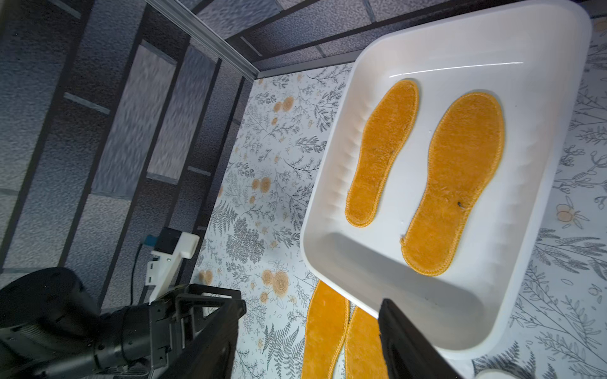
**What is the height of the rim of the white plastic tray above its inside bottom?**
About 70 millimetres

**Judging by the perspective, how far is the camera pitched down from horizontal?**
About 49°

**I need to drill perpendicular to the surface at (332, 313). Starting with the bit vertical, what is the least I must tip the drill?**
About 3°

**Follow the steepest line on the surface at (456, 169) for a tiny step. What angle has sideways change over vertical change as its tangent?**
About 87°

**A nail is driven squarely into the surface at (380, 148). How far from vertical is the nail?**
About 3°

